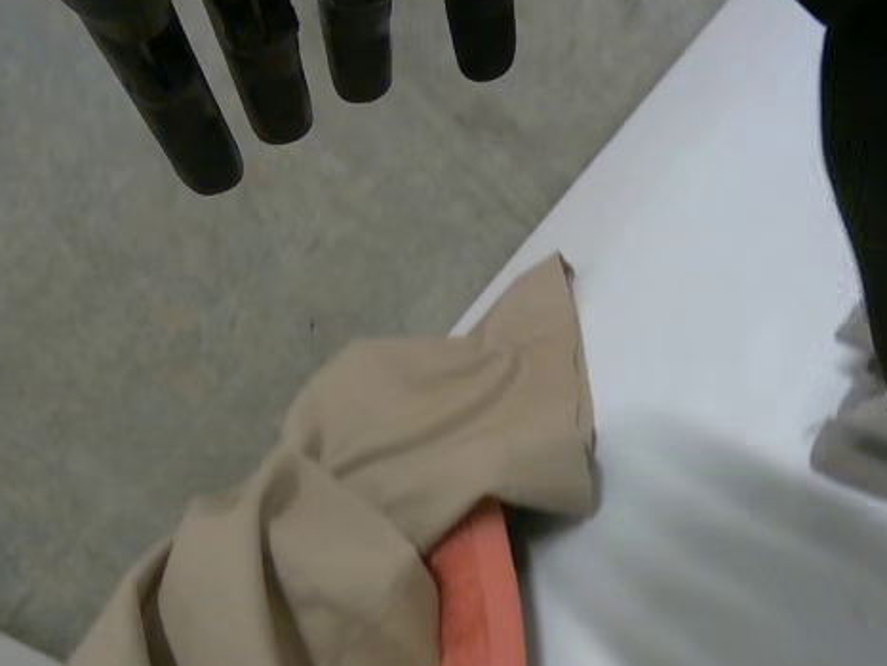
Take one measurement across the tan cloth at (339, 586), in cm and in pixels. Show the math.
Real span ≈ 11.3 cm
Edge pixels: (220, 497), (438, 660)
Span in the image = √((438 − 220)² + (660 − 497)²) = 272 px
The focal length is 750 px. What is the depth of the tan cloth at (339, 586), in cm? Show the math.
Distance from the camera = focal length × real span / span in the image = 750 × 11.3 / 272 = 31.2 cm
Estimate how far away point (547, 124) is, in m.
0.698
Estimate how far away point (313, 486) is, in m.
0.349
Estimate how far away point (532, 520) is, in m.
0.366
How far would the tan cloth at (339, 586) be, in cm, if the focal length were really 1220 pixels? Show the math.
Distance from the camera = focal length × real span / span in the image = 1220 × 11.3 / 272 = 50.7 cm
